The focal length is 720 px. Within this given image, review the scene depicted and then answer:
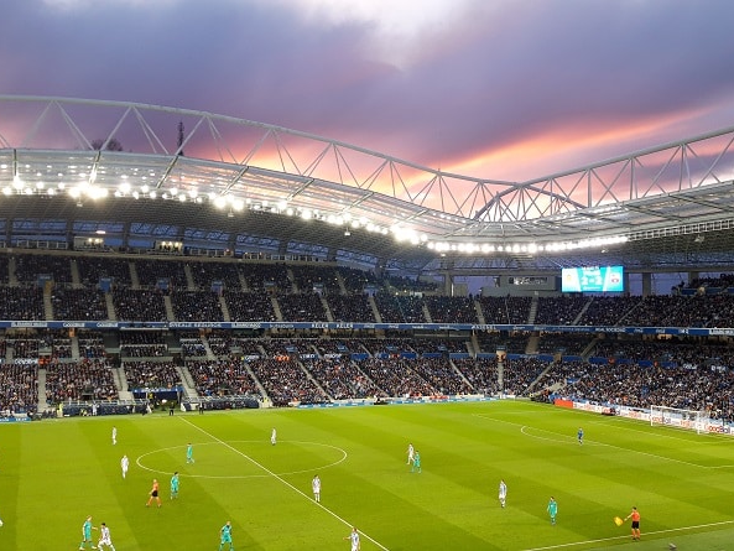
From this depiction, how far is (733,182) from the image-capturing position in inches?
1508

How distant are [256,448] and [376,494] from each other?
494 inches

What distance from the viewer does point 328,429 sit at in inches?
1933

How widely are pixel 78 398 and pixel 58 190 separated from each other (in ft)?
58.8

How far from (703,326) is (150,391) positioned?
48750 millimetres

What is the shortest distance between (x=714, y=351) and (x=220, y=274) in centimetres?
5033

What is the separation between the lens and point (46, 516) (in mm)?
26573

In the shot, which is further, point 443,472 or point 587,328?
point 587,328

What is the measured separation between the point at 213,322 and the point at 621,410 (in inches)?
1515

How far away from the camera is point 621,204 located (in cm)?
4645

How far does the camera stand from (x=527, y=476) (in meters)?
34.2

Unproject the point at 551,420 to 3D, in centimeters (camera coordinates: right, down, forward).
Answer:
(1418, 1113, 5458)

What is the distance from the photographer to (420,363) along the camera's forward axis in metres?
76.9

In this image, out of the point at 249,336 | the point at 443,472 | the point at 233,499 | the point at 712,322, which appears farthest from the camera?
the point at 249,336

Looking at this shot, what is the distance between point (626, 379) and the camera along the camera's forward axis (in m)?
65.9

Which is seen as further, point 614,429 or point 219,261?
point 219,261

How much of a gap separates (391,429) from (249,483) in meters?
18.6

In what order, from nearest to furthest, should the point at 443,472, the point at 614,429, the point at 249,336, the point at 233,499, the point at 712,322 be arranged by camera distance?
the point at 233,499, the point at 443,472, the point at 614,429, the point at 712,322, the point at 249,336

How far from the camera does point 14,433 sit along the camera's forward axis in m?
46.4

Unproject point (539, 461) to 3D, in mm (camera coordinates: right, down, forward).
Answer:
(9189, 9913, 37936)

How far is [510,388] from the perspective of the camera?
73605mm

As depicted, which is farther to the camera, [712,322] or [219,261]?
[219,261]

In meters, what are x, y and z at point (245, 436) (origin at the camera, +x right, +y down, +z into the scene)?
(-7.60, 10.12, 45.62)
